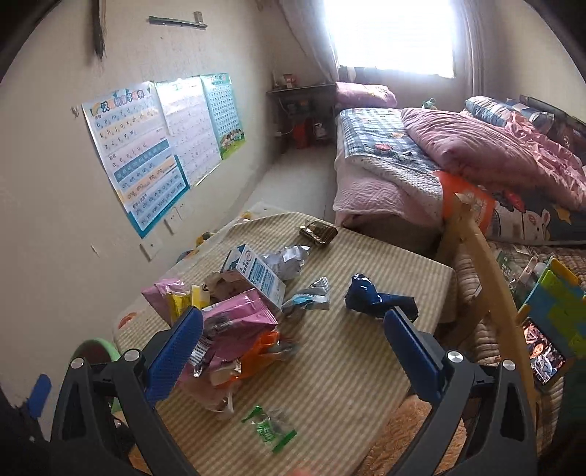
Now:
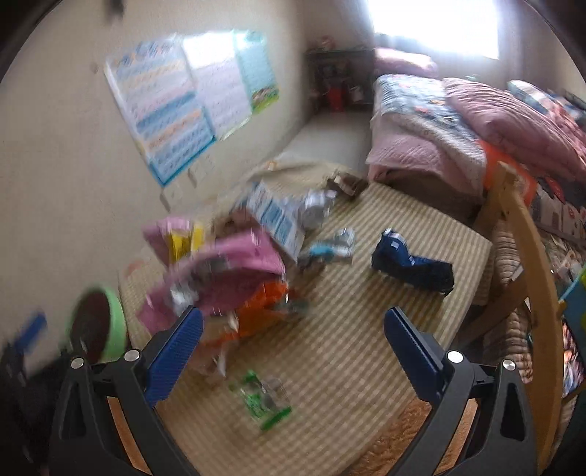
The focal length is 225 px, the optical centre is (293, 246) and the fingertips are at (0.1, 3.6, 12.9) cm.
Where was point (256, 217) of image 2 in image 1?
[245, 276]
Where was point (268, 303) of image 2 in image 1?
[263, 347]
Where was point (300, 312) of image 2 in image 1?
[290, 351]
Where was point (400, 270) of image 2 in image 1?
[370, 307]
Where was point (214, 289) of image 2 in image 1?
[219, 342]
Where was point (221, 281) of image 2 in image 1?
[225, 335]
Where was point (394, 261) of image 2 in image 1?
[365, 301]
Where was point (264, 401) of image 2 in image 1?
[272, 427]
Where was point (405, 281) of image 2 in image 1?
[376, 315]
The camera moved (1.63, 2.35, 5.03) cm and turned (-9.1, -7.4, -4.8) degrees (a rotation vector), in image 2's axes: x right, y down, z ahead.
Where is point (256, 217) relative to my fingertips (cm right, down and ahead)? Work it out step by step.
Match in image 1: (245, 276)
Lens distortion: too large to triangulate
Depth by eye ≈ 26.5 cm
Right of the camera = (x - centre x) × depth / focal length = (256 - 293) × 26.5 / 225 = -4.4 cm
Down from the camera = (y - centre y) × depth / focal length = (217 - 246) × 26.5 / 225 = -3.4 cm
Offset = (right, down, depth) - fingertips = (-4.4, -3.4, 26.5) - (0.1, 3.6, 12.9) = (-4.5, -7.0, 13.6) cm
Is that point where the fingertips would close? no
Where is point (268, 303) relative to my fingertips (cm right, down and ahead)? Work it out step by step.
Match in image 1: (263, 347)
Lens distortion: too large to triangulate
Depth by eye ≈ 24.2 cm
Right of the camera ≈ -2.7 cm
Down from the camera ≈ 6.3 cm
Offset = (right, down, depth) - fingertips = (-2.7, 6.3, 24.2) - (0.1, 3.6, 12.9) = (-2.8, 2.7, 11.3) cm
Is that point where the fingertips would close? no
